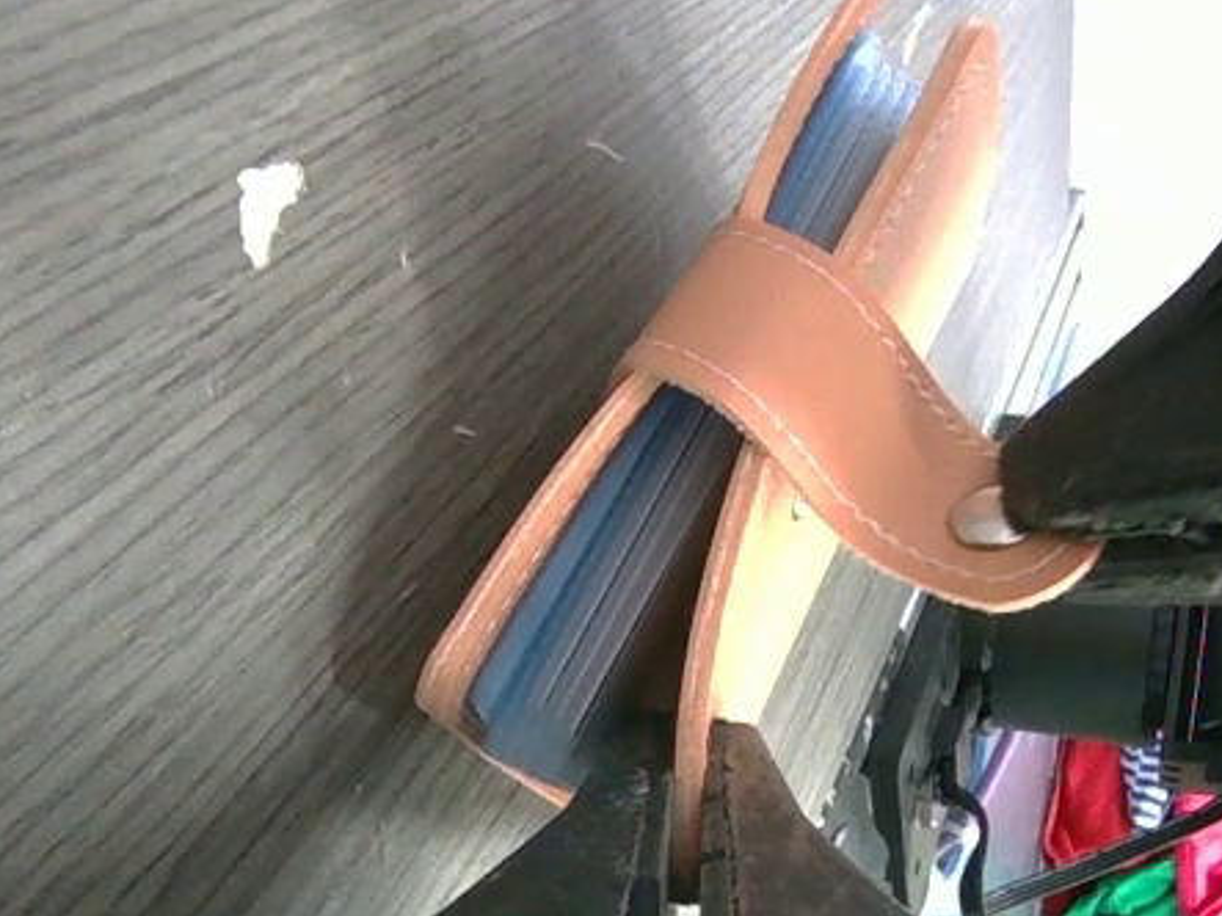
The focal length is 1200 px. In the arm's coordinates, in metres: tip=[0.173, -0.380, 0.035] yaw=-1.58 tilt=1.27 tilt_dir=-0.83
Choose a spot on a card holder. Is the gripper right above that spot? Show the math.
Card holder: pixel (765, 589)
Spot straight below the gripper: (526, 719)
Gap right in the image ≈ 0.004 m
Gap up in the image ≈ 0.019 m
Image right, in the arm's axes = (cos(yaw), sin(yaw)) = (cos(-1.58), sin(-1.58)) = (-0.009, -1.000)
Image up, in the arm's axes = (-sin(yaw), cos(yaw)) = (1.000, -0.009)
Move = gap right · image right + gap up · image up = 0.004 · (-0.009, -1.000) + 0.019 · (1.000, -0.009) = (0.019, -0.004) m
New position = tip + move = (0.173, -0.380) + (0.019, -0.004) = (0.192, -0.384) m
Distance to move = √(0.019² + (-0.004)²) = 0.019 m
Lined up (within 0.02 m)? 0.019 < 0.02, so yes
